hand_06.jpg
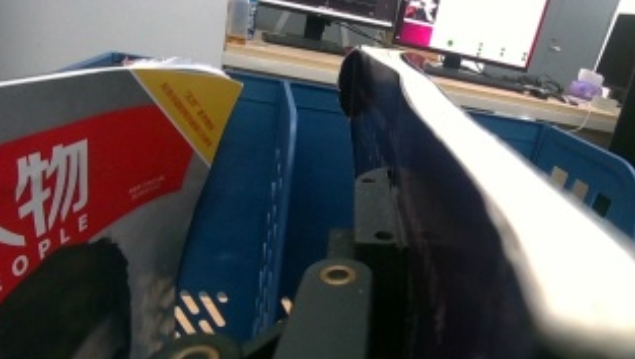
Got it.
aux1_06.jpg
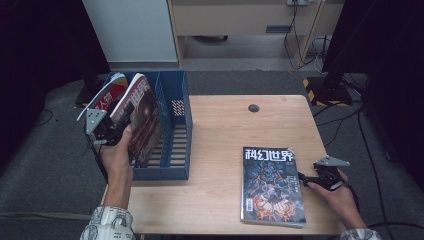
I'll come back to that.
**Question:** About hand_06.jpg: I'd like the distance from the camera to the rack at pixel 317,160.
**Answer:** 252mm

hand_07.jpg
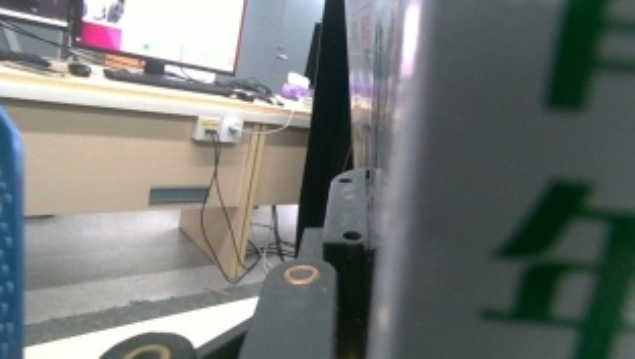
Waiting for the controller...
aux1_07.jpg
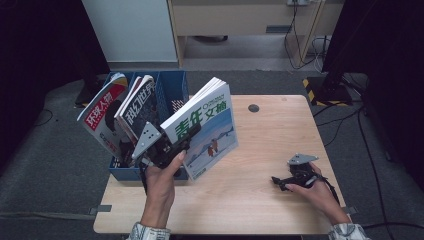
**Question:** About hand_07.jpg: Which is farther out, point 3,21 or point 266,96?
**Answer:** Point 266,96

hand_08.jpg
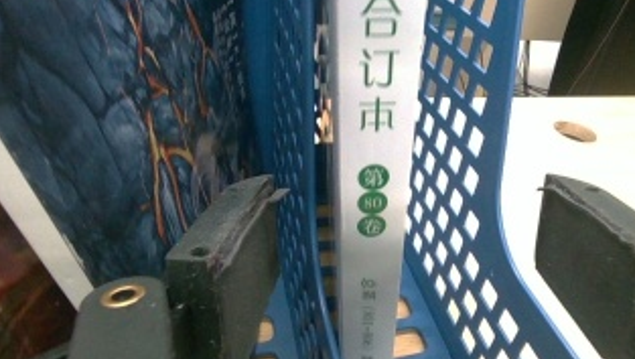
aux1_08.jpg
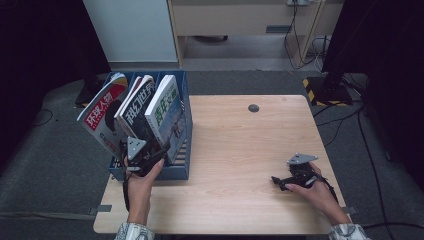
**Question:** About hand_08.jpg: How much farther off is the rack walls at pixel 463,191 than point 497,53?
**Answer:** 35mm

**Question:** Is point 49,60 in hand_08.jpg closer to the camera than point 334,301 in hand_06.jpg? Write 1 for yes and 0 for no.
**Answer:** 0

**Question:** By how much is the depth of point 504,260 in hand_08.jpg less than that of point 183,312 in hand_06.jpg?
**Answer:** 100mm

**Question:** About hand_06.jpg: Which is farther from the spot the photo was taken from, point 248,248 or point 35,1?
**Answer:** Point 35,1

